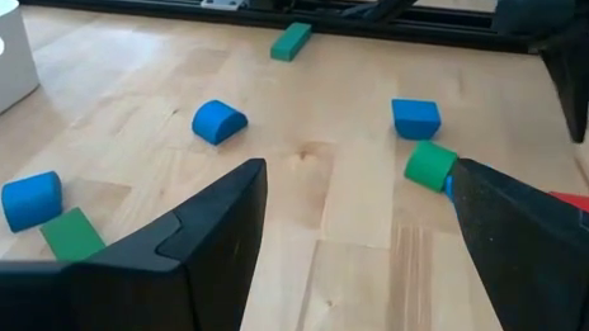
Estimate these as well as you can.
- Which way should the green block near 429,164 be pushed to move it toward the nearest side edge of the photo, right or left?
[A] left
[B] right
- B
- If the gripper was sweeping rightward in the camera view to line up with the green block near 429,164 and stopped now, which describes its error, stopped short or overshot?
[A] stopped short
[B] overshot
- A
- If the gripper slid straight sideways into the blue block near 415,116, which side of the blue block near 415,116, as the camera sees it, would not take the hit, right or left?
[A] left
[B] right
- B
